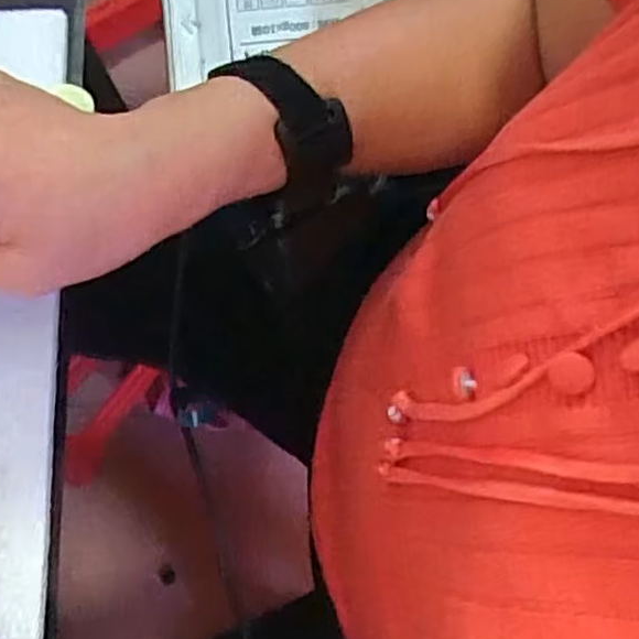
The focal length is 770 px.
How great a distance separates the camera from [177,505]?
3.413 feet

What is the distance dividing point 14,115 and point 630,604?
0.816 feet

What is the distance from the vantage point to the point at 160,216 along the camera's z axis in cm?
28.9

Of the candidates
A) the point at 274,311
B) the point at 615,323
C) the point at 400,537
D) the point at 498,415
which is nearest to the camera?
the point at 615,323

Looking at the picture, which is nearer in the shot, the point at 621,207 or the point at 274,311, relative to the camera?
the point at 621,207

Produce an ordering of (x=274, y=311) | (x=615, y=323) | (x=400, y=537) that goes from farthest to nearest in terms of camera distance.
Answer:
1. (x=274, y=311)
2. (x=400, y=537)
3. (x=615, y=323)

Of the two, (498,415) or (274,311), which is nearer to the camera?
(498,415)

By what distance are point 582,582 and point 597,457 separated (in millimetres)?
34

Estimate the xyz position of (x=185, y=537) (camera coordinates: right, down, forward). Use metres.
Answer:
(-0.179, 0.288, 1.027)

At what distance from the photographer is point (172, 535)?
1.026 metres

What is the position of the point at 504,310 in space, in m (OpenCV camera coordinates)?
(0.062, -0.004, 0.258)

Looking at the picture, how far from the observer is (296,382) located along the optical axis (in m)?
0.550

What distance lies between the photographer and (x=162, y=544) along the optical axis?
102.0 cm

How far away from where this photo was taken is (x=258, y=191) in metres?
0.318

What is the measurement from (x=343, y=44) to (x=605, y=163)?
15.0 centimetres

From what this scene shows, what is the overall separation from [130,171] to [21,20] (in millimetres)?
120

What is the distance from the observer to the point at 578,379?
22.8 cm

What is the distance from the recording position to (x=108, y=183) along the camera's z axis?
27.3 centimetres

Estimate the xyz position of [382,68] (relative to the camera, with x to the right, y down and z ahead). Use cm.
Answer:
(2.8, -11.3, 34.1)

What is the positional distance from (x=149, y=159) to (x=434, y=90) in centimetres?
13.8

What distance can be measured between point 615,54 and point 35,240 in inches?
8.10

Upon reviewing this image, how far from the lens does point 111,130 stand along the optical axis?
28.7cm
